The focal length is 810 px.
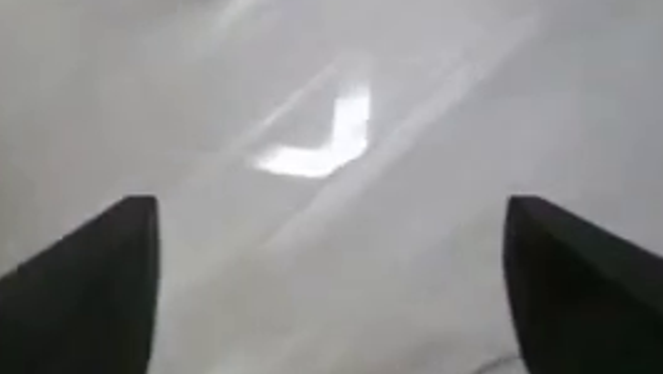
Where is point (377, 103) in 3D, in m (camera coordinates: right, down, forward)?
(0.022, -0.041, 0.395)

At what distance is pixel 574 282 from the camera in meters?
0.09

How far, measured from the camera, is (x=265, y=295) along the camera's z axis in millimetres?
368

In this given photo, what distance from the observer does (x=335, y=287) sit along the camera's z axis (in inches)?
14.92

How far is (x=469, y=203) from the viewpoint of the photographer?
0.41m

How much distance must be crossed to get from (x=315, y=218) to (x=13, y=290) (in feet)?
0.99

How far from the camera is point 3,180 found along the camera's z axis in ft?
1.10

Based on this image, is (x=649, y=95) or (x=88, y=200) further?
(x=649, y=95)

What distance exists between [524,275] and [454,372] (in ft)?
0.99

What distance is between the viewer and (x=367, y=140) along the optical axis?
391mm

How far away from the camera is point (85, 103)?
349mm

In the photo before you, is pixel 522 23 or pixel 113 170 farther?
pixel 522 23

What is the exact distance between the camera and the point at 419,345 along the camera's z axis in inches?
15.34

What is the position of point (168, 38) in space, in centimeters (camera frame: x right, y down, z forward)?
(-7.6, -6.8, 36.4)

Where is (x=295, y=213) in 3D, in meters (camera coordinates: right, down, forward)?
(-0.017, 0.011, 0.376)

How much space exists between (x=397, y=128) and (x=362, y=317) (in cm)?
9.1

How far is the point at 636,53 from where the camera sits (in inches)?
17.65

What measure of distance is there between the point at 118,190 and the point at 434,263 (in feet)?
0.50

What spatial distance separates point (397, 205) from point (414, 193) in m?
0.01

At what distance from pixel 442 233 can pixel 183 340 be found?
0.437ft
